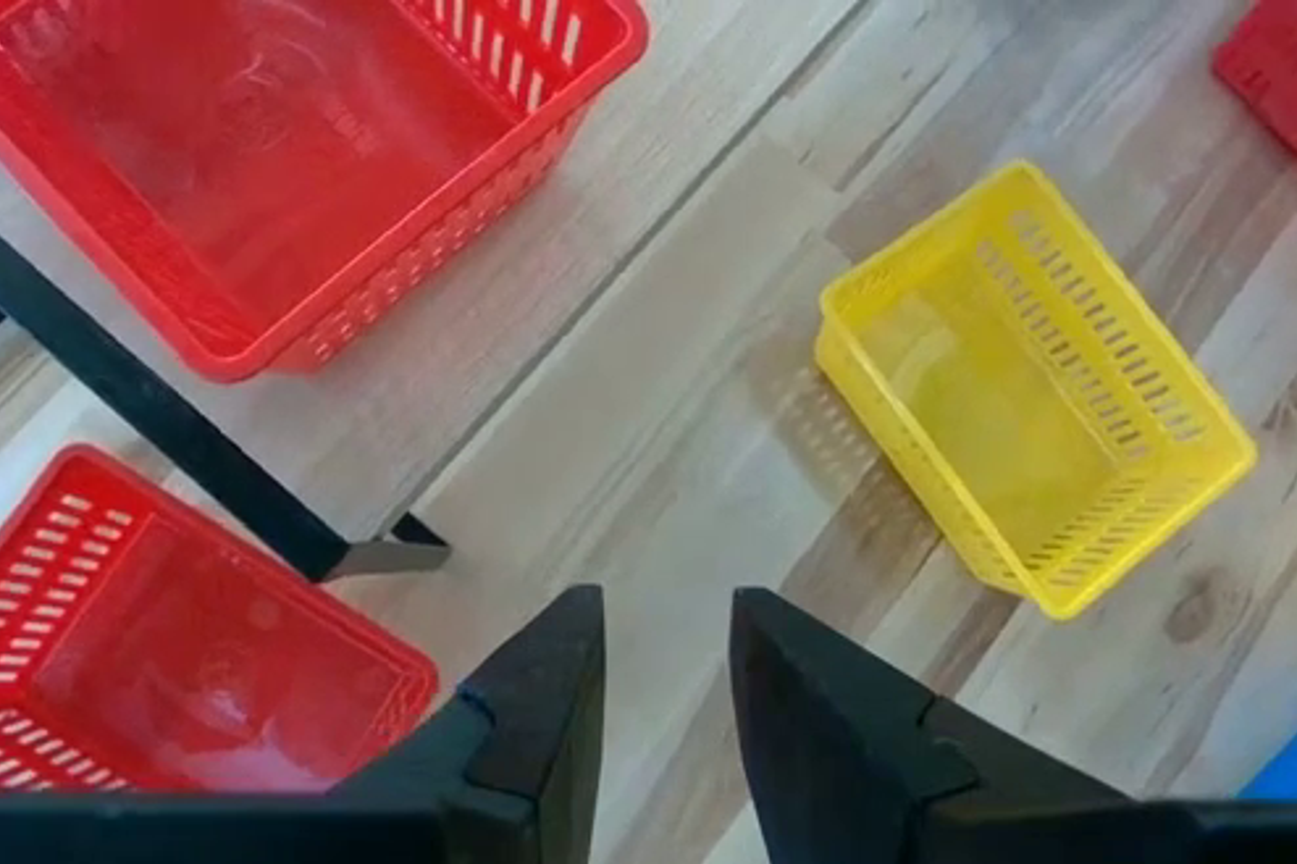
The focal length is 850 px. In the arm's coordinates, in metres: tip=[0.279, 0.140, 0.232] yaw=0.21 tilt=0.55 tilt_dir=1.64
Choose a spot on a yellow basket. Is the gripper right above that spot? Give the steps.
Yellow basket: pixel (1033, 382)
Going straight down, the gripper lands at: (579, 642)
Offset right in the image ≈ 0.208 m
Offset up in the image ≈ 0.117 m
Image right, in the arm's axes = (cos(yaw), sin(yaw)) = (cos(0.21), sin(0.21)) = (0.978, 0.208)
Image up, in the arm's axes = (-sin(yaw), cos(yaw)) = (-0.208, 0.978)
Move = offset right × image right + offset up × image up = 0.208 × (0.978, 0.208) + 0.117 × (-0.208, 0.978) = (0.179, 0.158) m
Goal = tip + move = (0.279, 0.140) + (0.179, 0.158) = (0.458, 0.298) m
Length of the move = √(0.179² + 0.158²) = 0.239 m
Lined up (within 0.02 m)? 0.239 ≥ 0.02, so no
